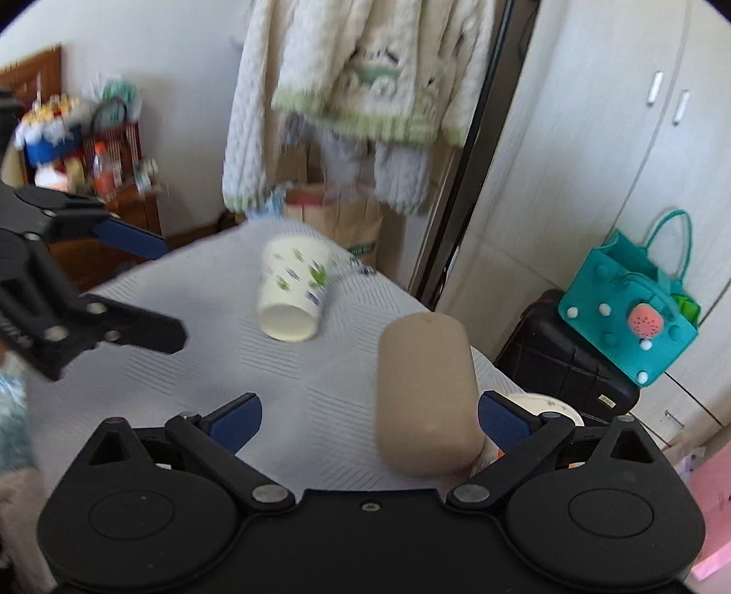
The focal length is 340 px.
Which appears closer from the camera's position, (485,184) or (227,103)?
(485,184)

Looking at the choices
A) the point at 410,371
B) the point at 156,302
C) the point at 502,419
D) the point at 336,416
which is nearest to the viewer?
the point at 502,419

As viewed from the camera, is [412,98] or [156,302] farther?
[412,98]

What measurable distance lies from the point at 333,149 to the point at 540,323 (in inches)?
38.33

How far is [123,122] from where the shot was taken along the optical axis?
2.498ft

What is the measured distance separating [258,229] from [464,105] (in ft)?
1.989

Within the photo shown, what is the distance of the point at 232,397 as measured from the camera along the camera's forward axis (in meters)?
0.252

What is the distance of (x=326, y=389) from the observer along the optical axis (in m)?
0.275

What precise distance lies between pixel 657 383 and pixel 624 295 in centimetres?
40.8

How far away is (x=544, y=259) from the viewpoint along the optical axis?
793mm

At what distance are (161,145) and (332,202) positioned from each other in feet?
2.456

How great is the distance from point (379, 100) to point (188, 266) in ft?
1.573

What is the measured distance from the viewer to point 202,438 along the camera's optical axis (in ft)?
0.238

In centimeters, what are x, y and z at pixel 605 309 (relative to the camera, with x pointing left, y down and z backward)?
(-47.6, -2.0, -56.5)

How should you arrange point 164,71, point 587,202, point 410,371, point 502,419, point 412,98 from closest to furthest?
point 502,419 → point 410,371 → point 412,98 → point 587,202 → point 164,71

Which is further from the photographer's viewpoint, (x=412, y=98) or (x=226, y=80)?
(x=226, y=80)

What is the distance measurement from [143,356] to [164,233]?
1.279 m

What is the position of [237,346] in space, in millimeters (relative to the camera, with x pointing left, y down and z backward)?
(116, 25, -287)

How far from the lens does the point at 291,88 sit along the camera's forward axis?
499mm

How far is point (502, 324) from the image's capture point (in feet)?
3.168

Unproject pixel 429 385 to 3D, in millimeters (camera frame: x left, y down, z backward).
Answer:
(-39, 43, -215)

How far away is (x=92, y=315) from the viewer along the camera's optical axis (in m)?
0.100

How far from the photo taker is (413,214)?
105.9 cm
